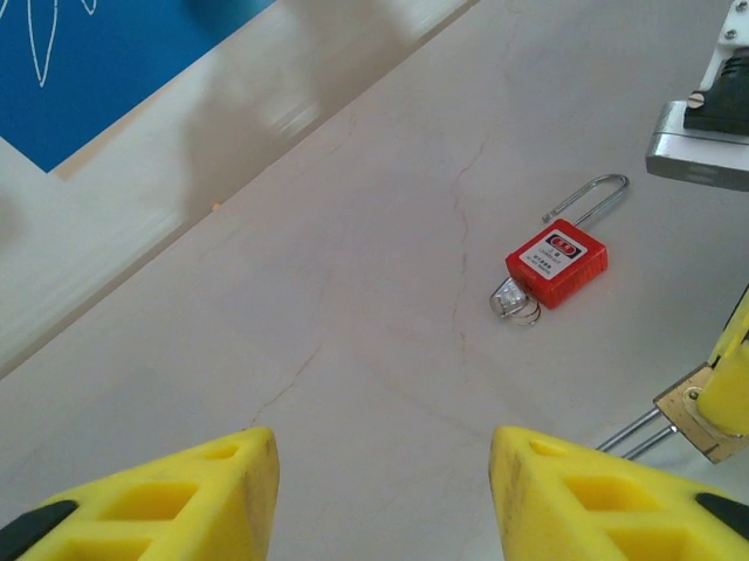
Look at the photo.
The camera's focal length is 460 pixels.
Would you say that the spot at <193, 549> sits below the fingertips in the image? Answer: Yes.
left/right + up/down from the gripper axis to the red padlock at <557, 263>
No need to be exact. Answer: Right: 10 cm; down: 4 cm.
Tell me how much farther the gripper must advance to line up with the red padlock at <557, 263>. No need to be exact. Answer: 18 cm.
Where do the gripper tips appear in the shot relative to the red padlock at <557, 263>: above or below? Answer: Below.
